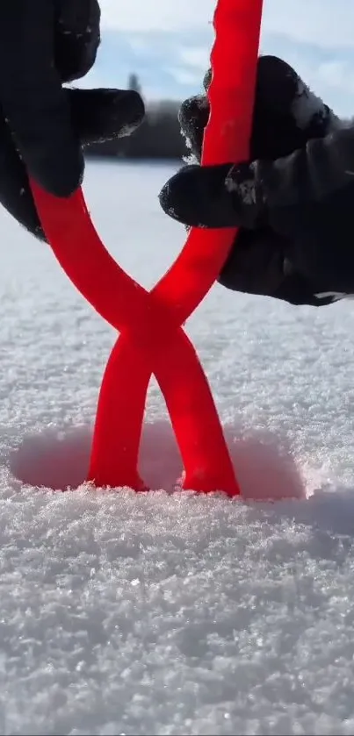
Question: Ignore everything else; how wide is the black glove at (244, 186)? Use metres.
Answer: 0.115 m

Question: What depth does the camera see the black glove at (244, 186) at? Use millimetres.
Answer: 562 mm

